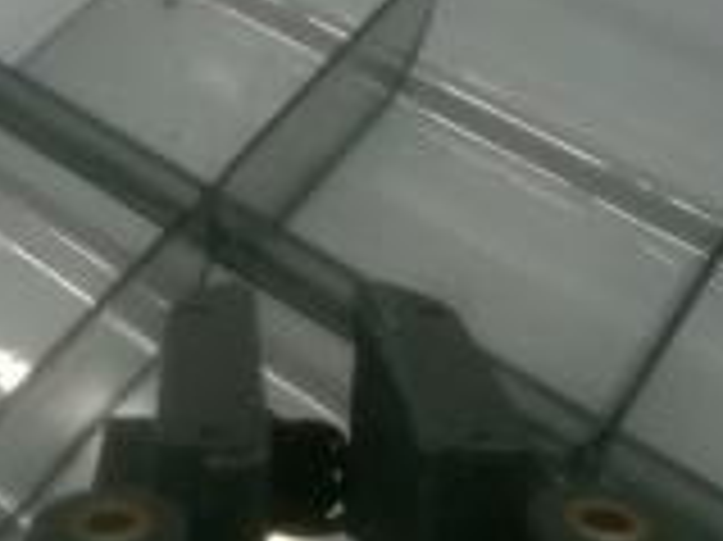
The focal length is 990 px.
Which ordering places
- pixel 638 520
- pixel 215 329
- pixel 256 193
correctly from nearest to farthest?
pixel 638 520 < pixel 215 329 < pixel 256 193

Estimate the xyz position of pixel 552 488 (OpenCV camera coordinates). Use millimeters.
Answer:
(14, 17, 78)

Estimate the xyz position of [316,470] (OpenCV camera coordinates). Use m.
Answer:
(-0.005, 0.019, 0.093)

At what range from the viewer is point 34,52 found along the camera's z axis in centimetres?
17.8

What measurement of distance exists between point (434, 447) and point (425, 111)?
0.108m

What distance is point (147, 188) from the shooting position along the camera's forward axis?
14.8 centimetres

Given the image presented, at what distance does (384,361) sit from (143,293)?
0.053 m

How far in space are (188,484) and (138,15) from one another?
131mm

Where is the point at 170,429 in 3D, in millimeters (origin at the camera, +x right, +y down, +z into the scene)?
(-15, 13, 77)

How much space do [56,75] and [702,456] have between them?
0.406ft

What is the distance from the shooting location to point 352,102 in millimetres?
161

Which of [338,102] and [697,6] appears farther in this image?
[697,6]

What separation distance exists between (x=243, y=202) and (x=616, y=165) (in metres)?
0.068

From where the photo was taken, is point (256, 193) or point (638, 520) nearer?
point (638, 520)

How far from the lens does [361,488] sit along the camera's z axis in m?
0.091

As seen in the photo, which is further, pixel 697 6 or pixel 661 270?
pixel 697 6

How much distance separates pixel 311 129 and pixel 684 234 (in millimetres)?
62

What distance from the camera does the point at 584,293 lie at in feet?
0.522

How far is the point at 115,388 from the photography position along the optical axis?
131mm

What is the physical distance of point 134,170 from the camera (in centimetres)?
14.5

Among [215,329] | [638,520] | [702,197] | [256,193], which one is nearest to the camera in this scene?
[638,520]

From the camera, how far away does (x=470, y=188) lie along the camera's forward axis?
0.550 feet

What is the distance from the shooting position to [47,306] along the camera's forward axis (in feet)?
0.495
